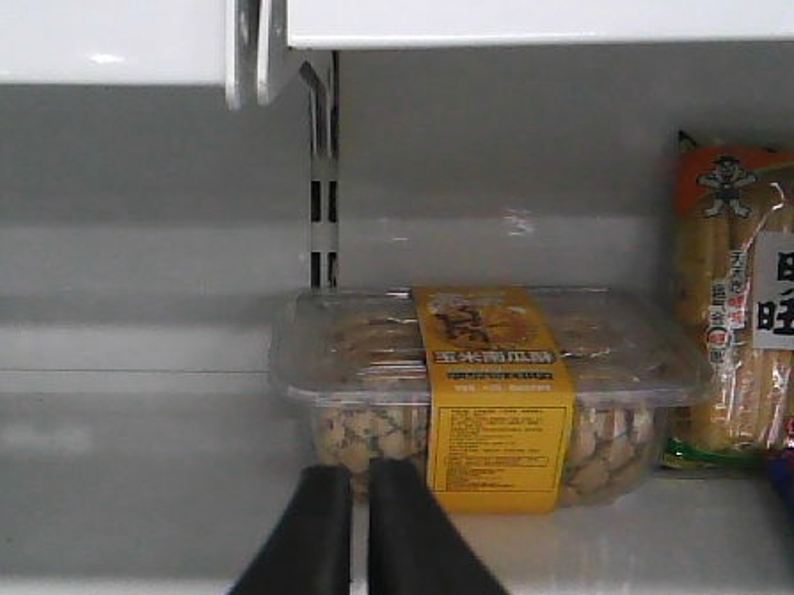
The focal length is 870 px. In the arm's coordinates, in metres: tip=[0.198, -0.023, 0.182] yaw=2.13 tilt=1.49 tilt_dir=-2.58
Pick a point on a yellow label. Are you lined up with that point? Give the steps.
Yellow label: at (487, 389)
Spot straight below the gripper: (355, 530)
Gap right in the picture ≈ 0.073 m
Gap up in the picture ≈ 0.293 m
Picture right, in the arm's axes = (cos(yaw), sin(yaw)) = (cos(2.13), sin(2.13)) = (-0.531, 0.848)
Picture up, in the arm's axes = (-sin(yaw), cos(yaw)) = (-0.848, -0.531)
Move = gap right * picture right + gap up * picture up = 0.073 * (-0.531, 0.848) + 0.293 * (-0.848, -0.531) = (-0.287, -0.094) m
New position = tip + move = (0.198, -0.023) + (-0.287, -0.094) = (-0.089, -0.117) m
Distance to move = sqrt((-0.287)^2 + (-0.094)^2) = 0.302 m
Lined up (within 0.02 m)? 0.302 >= 0.02, so no
